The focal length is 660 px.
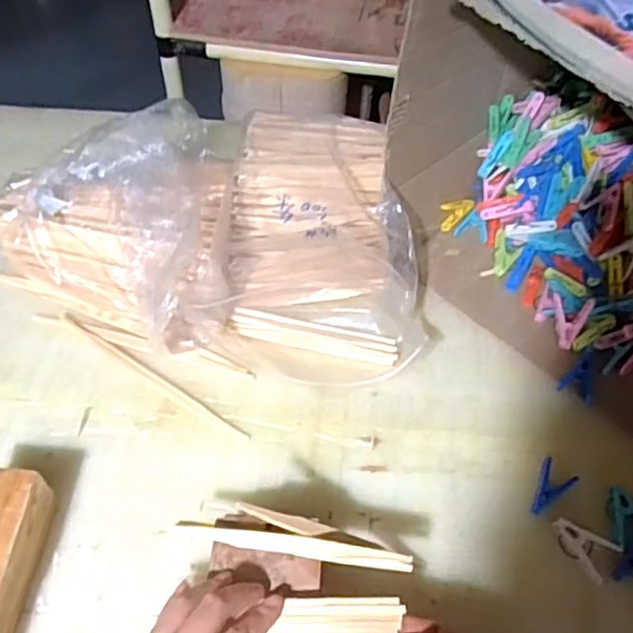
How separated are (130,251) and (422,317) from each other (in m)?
0.31

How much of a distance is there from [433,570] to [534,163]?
461 mm

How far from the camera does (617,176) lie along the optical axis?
0.72 m

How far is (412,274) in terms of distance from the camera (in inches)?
26.12

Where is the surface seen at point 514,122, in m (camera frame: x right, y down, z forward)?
(0.225, -0.220, 0.745)

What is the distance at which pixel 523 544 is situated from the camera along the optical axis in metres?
0.55

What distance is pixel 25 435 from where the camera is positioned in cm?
60.1

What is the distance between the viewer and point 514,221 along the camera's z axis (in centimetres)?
76.2

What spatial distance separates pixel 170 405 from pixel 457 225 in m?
0.39

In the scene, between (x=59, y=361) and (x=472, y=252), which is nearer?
(x=59, y=361)

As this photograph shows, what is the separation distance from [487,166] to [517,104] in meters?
0.08

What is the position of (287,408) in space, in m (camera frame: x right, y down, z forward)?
(-0.028, 0.088, 0.624)

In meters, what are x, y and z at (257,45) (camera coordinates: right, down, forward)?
(-0.087, -0.397, 0.962)

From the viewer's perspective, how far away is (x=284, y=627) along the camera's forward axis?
44.8 centimetres

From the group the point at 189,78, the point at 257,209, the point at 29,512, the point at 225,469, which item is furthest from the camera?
the point at 189,78

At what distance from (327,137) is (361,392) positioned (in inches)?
11.47

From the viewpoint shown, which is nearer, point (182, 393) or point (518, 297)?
point (182, 393)

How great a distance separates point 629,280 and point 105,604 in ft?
1.93

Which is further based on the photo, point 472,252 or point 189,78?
point 189,78

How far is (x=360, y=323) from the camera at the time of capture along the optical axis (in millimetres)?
675

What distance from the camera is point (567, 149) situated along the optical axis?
73.5 centimetres

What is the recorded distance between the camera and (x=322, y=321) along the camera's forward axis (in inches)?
26.72

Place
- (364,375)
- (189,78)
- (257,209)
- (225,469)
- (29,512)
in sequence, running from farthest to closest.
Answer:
1. (189,78)
2. (257,209)
3. (364,375)
4. (225,469)
5. (29,512)
